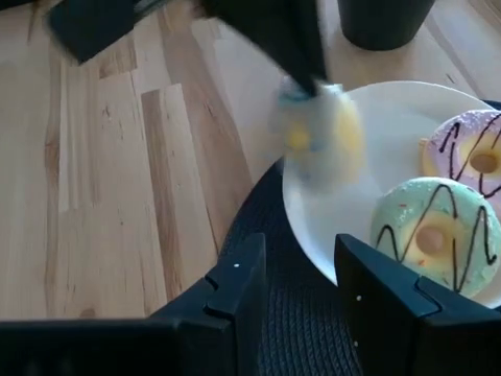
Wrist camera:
the pink donut at x=488, y=149 lateral offset from jaws: right by 14.6 cm
gripper tip distance to the green-cream donut at x=432, y=207: 14.3 cm
the pink donut at x=488, y=149 along-axis offset from the jaw tips: 14.2 cm
